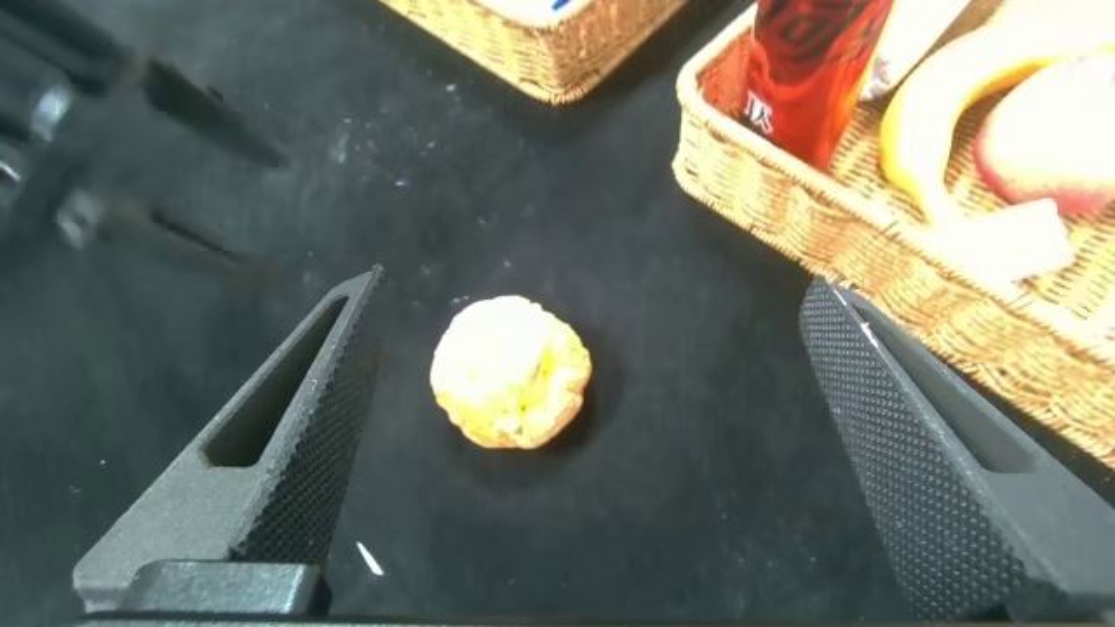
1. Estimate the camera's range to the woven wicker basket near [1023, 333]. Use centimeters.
The depth of the woven wicker basket near [1023, 333] is 23.2cm.
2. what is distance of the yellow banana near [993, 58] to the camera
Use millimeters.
The yellow banana near [993, 58] lies at roughly 310mm from the camera.
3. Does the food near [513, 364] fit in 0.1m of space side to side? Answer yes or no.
yes
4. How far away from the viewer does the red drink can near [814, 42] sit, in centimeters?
The estimated depth of the red drink can near [814, 42] from the camera is 23.7cm.
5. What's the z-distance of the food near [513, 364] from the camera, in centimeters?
The depth of the food near [513, 364] is 26.9cm.
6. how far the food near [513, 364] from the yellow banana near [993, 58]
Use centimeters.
The estimated distance from the yellow banana near [993, 58] to the food near [513, 364] is 31.4cm.
